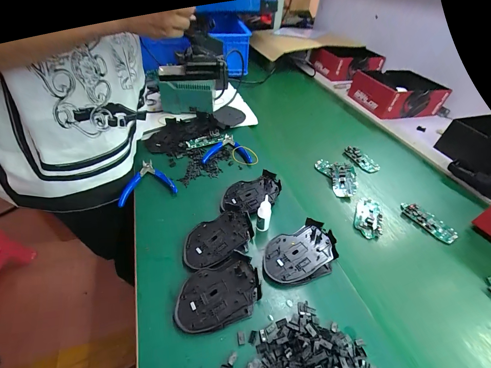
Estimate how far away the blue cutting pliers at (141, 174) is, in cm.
47.8
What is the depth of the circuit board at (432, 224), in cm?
45.0
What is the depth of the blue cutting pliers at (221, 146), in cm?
56.0
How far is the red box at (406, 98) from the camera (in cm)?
81.2
